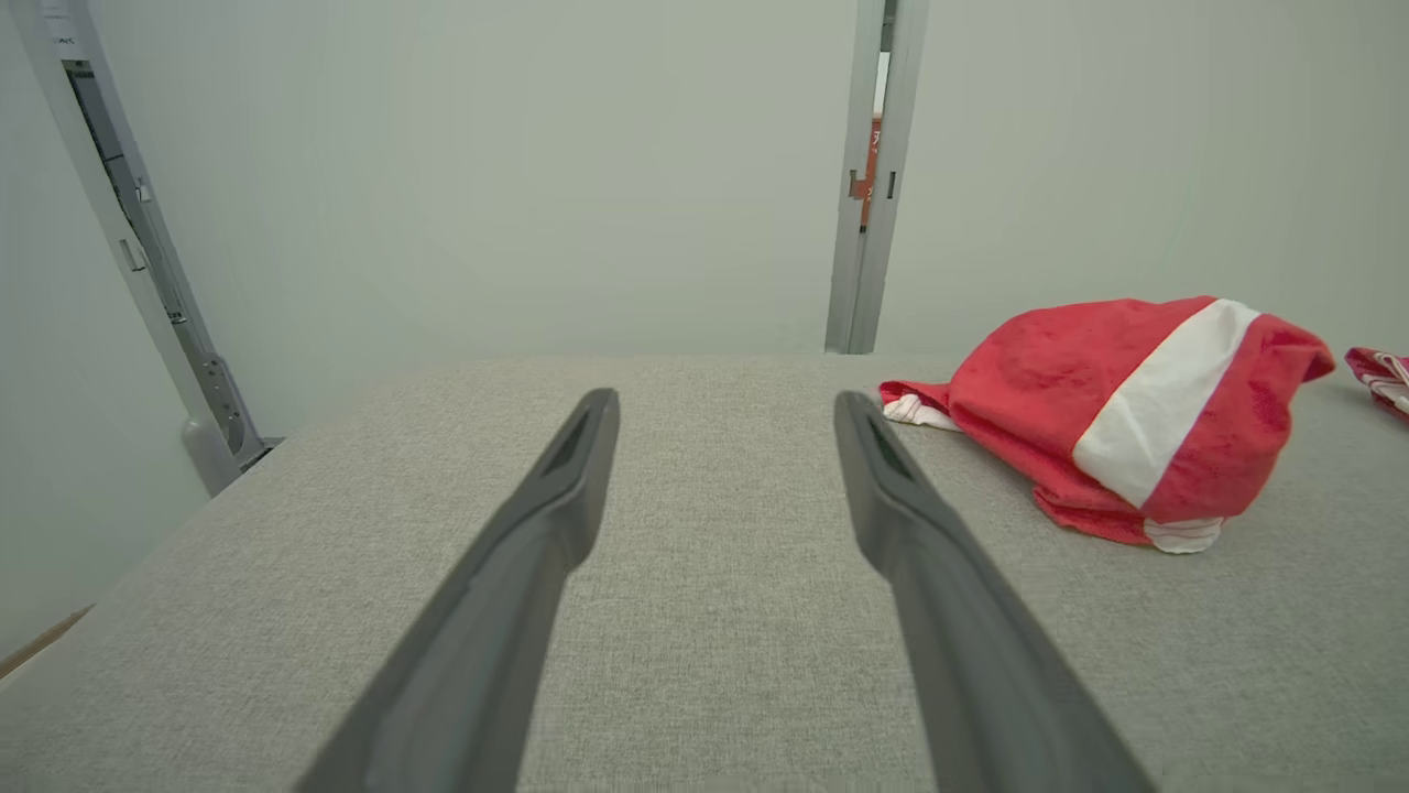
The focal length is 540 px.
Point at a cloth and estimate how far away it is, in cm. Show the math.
Position in the image: (1123, 394)
Endpoints: (1006, 323), (1268, 478)
Span in pixels = √((1268 − 1006)² + (478 − 323)²) = 304 px
Actual span ≈ 16.6 cm
Distance = focal length × actual span / span in pixels = 540 × 16.6 / 304 = 29.5 cm
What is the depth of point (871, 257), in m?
0.76
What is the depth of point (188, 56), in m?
0.65
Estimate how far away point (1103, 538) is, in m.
0.28
